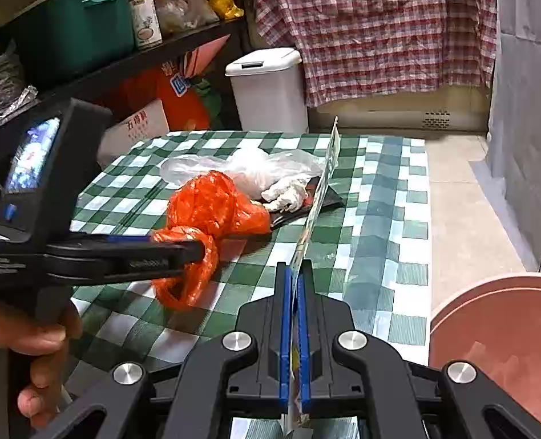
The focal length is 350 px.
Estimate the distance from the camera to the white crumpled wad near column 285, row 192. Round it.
35 cm.
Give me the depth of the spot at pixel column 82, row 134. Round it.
17 cm.
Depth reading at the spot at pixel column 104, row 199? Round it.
46 cm.
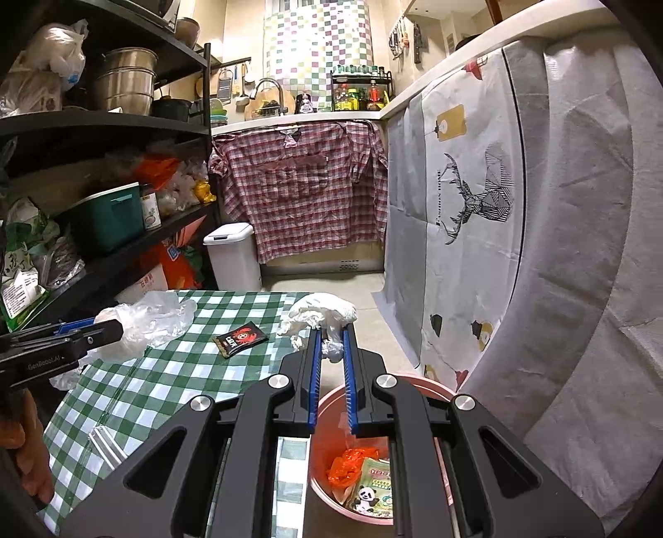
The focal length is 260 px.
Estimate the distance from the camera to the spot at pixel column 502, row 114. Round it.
25 cm.
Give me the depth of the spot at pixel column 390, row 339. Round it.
89 cm.
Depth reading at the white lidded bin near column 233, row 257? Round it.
102 cm.
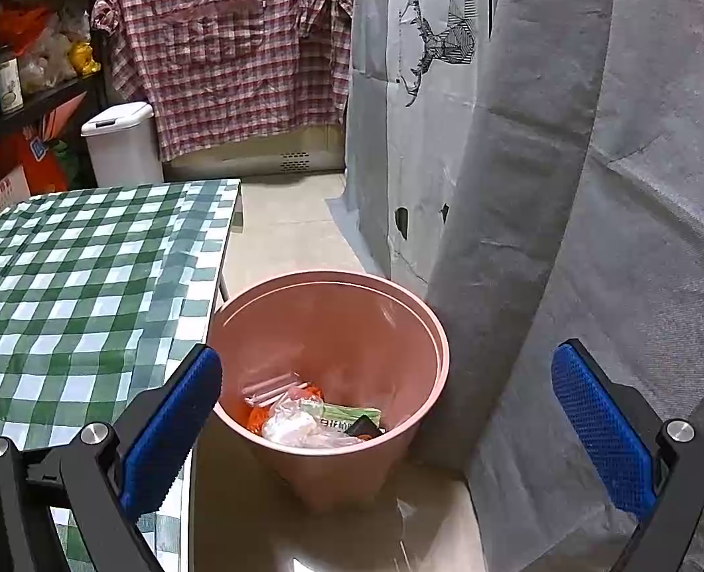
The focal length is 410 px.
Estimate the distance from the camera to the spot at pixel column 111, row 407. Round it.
29 cm.
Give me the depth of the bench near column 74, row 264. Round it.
44 cm.
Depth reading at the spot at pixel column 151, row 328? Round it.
36 cm.
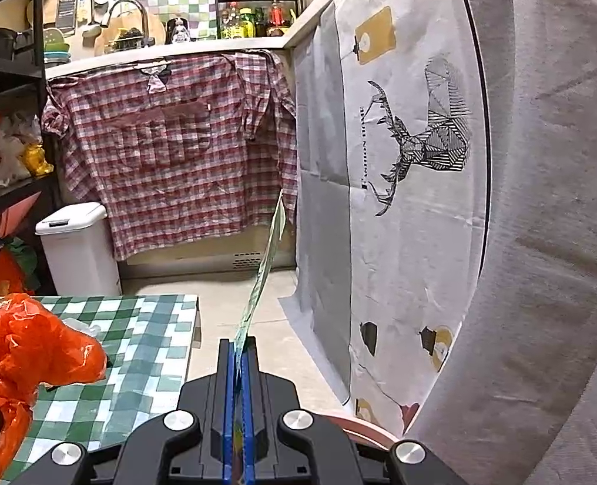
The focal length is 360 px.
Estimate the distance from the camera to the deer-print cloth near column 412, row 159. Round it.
41 cm.
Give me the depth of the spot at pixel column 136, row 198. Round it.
109 cm.
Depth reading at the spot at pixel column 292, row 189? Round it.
115 cm.
